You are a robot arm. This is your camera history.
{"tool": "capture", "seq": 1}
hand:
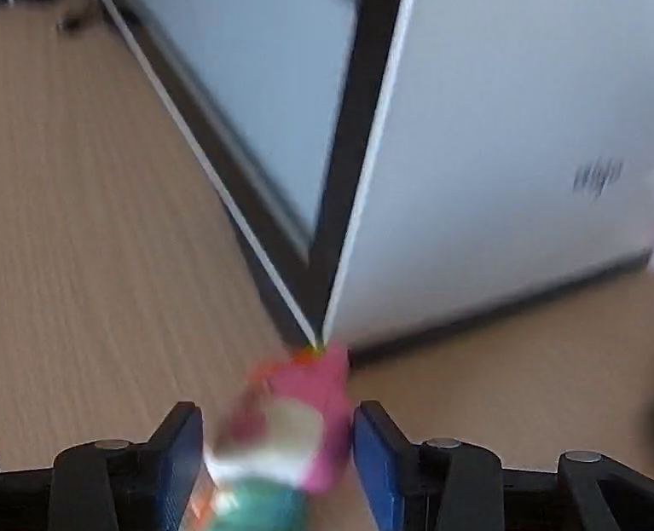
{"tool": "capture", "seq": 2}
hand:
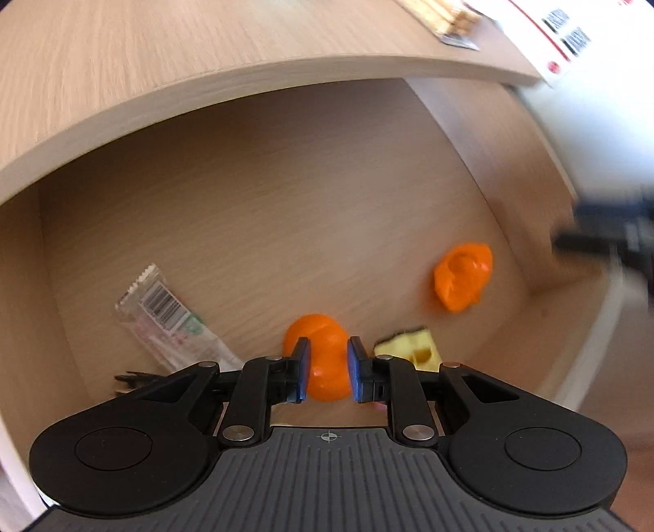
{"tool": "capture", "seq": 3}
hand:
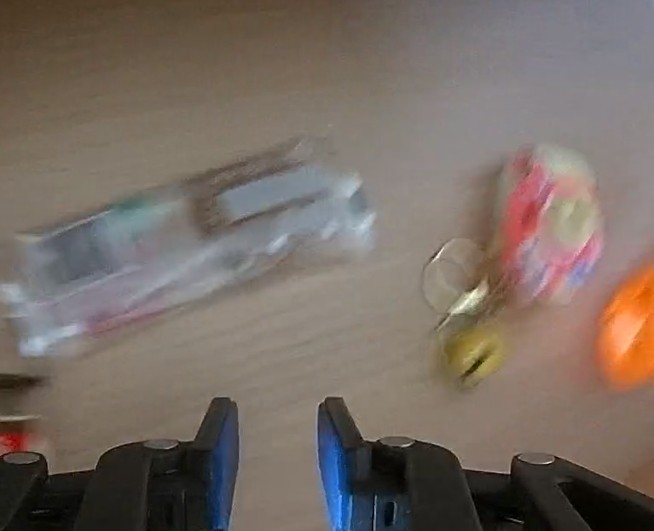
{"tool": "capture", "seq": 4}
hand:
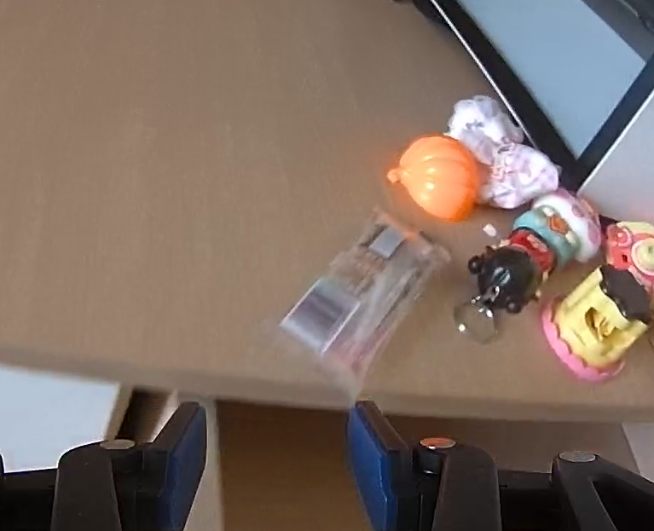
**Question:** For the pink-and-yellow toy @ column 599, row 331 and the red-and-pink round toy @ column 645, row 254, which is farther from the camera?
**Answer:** red-and-pink round toy

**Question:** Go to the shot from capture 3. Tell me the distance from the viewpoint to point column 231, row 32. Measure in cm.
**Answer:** 22.5

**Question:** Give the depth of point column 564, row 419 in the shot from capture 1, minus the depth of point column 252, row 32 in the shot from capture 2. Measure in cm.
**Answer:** 13.0

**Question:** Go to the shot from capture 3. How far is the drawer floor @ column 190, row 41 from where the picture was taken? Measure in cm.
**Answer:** 21.9

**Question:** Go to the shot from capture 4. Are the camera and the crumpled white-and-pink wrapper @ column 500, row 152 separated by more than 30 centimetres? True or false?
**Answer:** true

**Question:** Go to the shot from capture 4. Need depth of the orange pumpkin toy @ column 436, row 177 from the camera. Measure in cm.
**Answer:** 36.1

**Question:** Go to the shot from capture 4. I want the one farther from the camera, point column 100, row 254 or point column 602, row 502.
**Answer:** point column 100, row 254

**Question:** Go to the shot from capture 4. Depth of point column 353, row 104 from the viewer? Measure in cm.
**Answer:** 45.1

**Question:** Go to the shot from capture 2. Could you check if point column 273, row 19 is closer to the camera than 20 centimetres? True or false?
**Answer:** true

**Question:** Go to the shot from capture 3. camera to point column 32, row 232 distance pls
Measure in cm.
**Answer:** 19.3

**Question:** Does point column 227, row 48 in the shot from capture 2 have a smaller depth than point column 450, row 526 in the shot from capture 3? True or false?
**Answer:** false

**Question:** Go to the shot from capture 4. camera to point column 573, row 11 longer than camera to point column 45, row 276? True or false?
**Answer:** true

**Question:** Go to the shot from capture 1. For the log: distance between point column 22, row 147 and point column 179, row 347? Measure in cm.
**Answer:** 16.1

